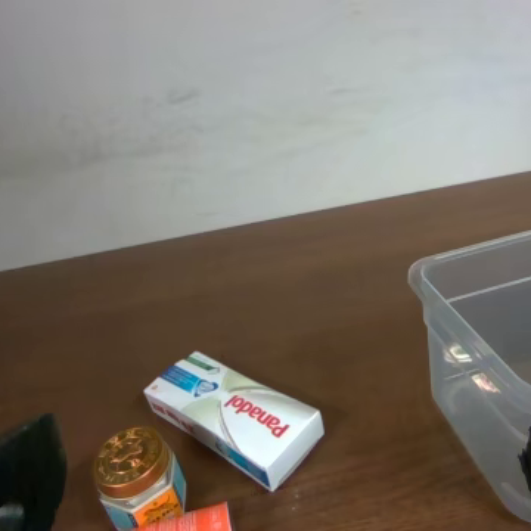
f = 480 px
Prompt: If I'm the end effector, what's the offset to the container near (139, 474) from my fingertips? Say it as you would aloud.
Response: left eight centimetres, then down thirteen centimetres, then forward ten centimetres

